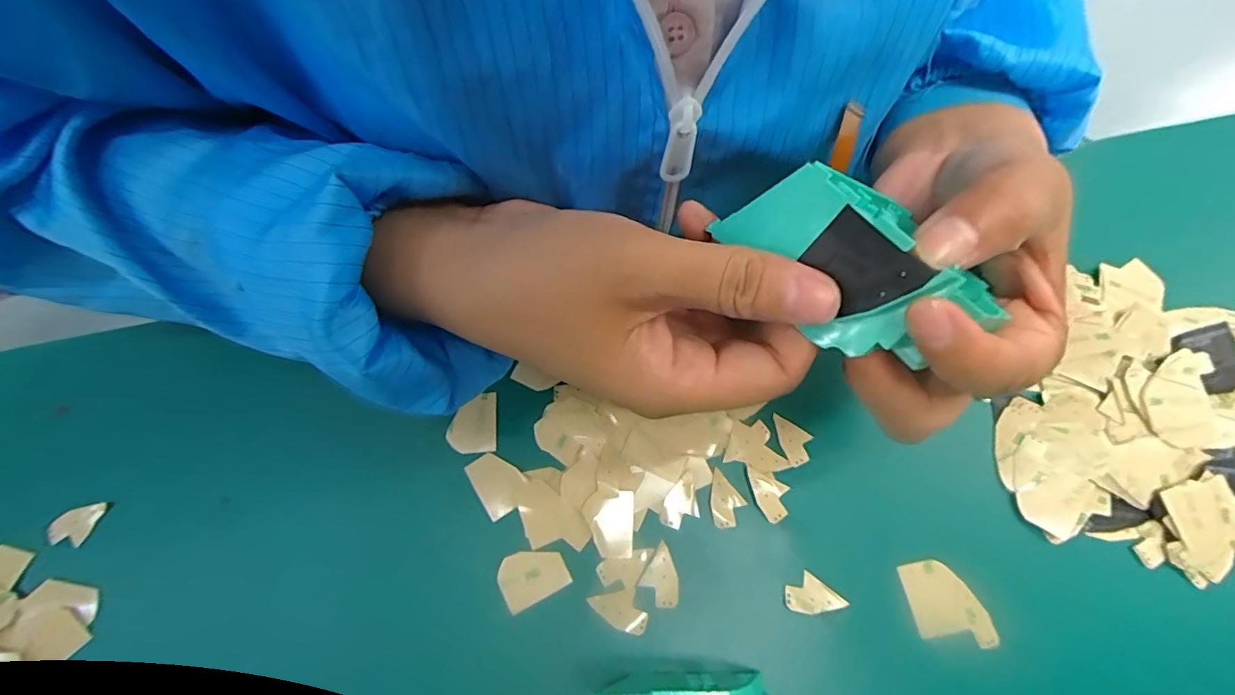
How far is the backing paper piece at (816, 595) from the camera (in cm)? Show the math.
Edges: (784, 602), (849, 602)
Physical span ≈ 2.9 cm
Span in pixels = 849 − 784 = 65 px
Focal length ≈ 540 px
Depth = focal length × physical span / span in pixels = 540 × 2.9 / 65 = 24.1 cm
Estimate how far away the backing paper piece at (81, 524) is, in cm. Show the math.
Edges: (49, 544), (108, 503)
Physical span ≈ 3.3 cm
Span in pixels = √((108 − 49)² + (544 − 503)²) = 72 px
Depth = focal length × physical span / span in pixels = 540 × 3.3 / 72 = 24.8 cm
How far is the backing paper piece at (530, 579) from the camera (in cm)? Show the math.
Edges: (499, 590), (564, 560)
Physical span ≈ 3.2 cm
Span in pixels = √((564 − 499)² + (590 − 560)²) = 72 px
Depth = focal length × physical span / span in pixels = 540 × 3.2 / 72 = 24.0 cm
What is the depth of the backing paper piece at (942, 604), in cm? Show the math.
Edges: (897, 567), (999, 645)
Physical span ≈ 5.6 cm
Span in pixels = √((999 − 897)² + (645 − 567)²) = 128 px
Depth = focal length × physical span / span in pixels = 540 × 5.6 / 128 = 23.6 cm
